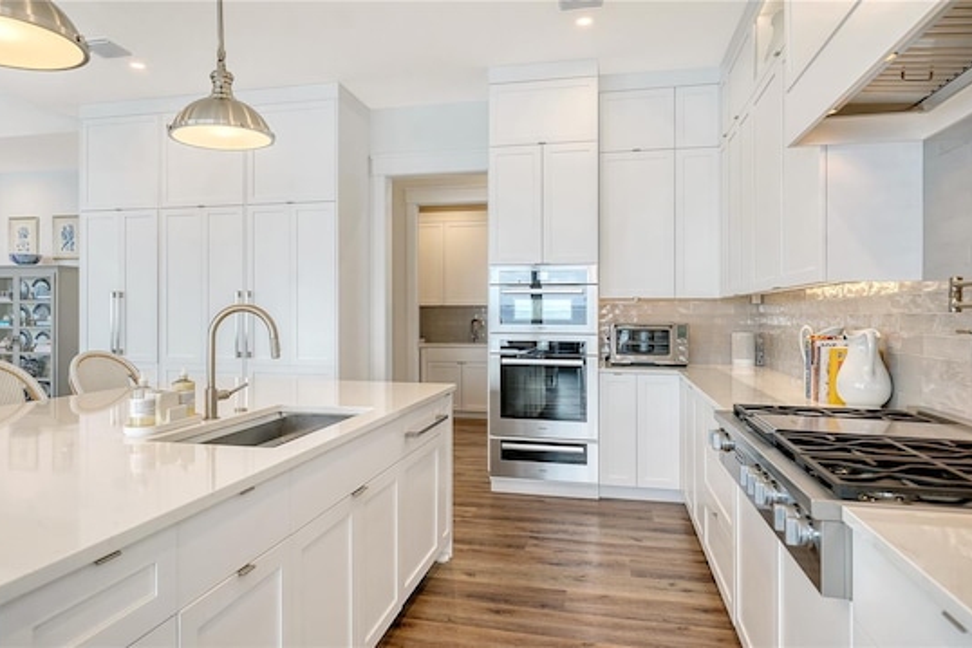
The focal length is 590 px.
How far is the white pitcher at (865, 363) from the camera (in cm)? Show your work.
Endpoints: (864, 328), (864, 409)
Real span ~ 29.7 cm
Apparent span = 409 - 328 = 81 px
Depth = focal length * real span / apparent span = 590 * 29.7 / 81 = 216.3 cm
